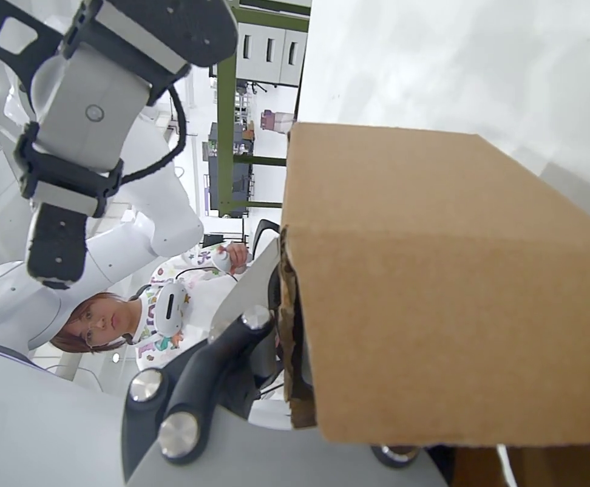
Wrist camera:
Camera-to-surface at 97,159 range? Roughly is fine. Reply in plain English. The depth of the surface at 97,159 is 153 millimeters.
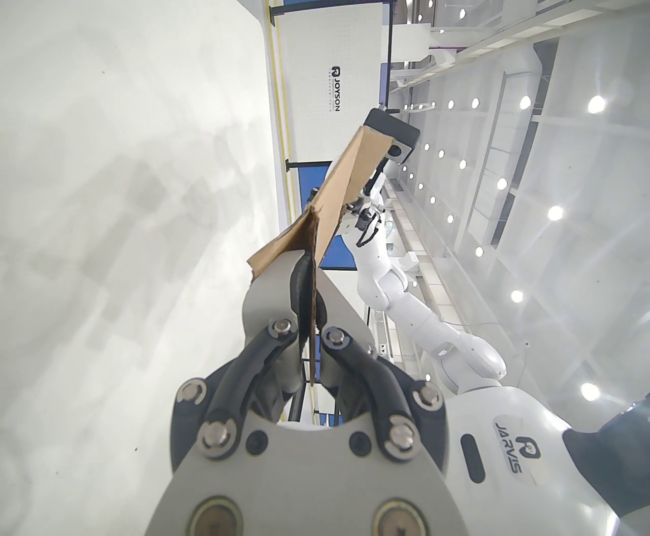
Camera-to-surface at 489,298 range? Roughly is fine. Reply in plain English. The depth of the surface at 489,298 is 4632 millimeters.
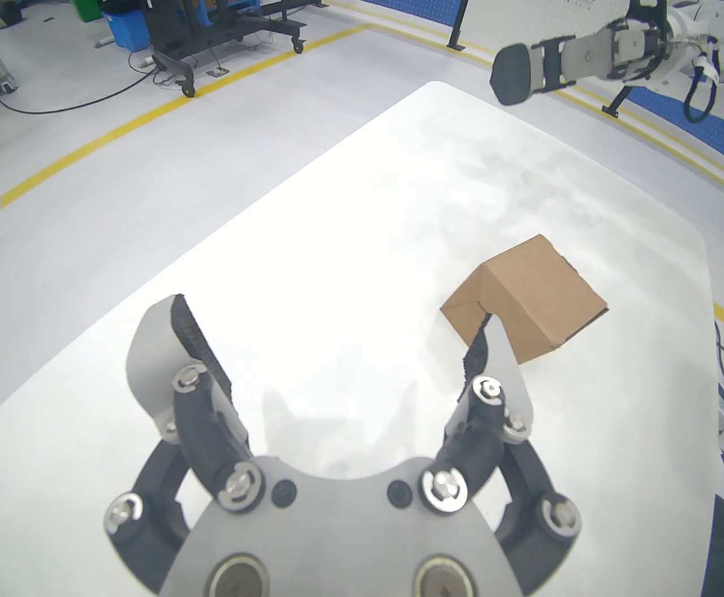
Camera-to-carton @ 528,297 range? Roughly is fine. Reply in plain English. The depth of the carton @ 528,297 is 202 millimeters.
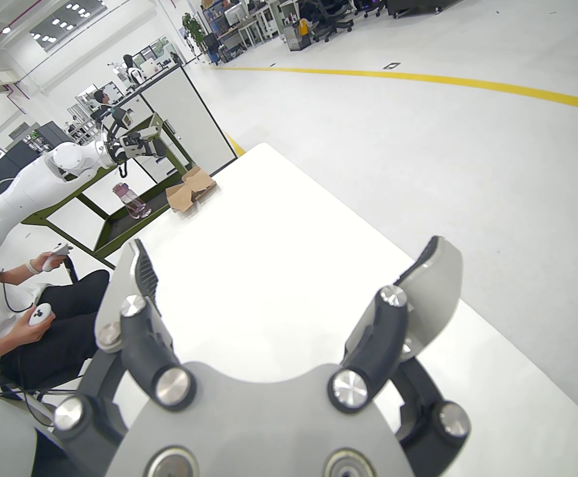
Camera-to-surface at 302,147 range? Roughly is fine. Reply in plain English. The depth of the surface at 302,147 is 1797 millimeters.
